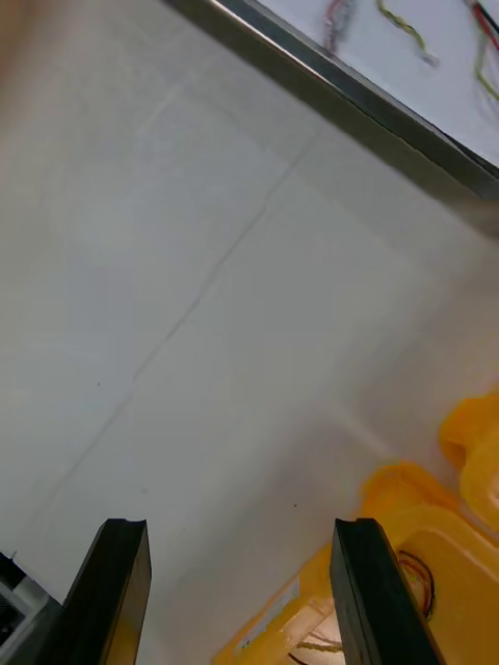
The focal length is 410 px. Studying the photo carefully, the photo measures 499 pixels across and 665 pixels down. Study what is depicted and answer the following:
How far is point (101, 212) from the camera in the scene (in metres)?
0.286

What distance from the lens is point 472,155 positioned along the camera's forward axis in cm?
24.3

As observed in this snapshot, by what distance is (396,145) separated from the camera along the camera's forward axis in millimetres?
250

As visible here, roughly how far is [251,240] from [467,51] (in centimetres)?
16.5

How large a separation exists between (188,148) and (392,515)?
0.825 feet

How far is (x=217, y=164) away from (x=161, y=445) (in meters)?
0.202

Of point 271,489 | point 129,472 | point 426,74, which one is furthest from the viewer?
point 129,472

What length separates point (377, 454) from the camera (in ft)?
0.911

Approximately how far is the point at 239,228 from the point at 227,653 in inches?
12.59

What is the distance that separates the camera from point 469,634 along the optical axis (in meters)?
0.283

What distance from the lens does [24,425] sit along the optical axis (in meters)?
0.330

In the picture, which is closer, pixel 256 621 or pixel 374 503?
pixel 374 503

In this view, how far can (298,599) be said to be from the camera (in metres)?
0.242

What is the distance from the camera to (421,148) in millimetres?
247

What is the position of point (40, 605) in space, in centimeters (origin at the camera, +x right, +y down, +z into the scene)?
(-17.5, 23.8, 35.3)

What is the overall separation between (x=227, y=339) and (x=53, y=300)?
0.134m

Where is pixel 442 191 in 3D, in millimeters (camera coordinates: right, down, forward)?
(123, -86, 249)

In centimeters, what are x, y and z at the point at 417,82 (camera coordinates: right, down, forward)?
(10.6, -14.9, 24.3)

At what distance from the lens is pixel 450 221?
25.0 centimetres

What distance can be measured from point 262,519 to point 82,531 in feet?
0.505

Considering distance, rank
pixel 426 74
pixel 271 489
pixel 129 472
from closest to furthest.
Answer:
pixel 426 74
pixel 271 489
pixel 129 472

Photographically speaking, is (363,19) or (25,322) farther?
(25,322)

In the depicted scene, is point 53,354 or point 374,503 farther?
point 53,354
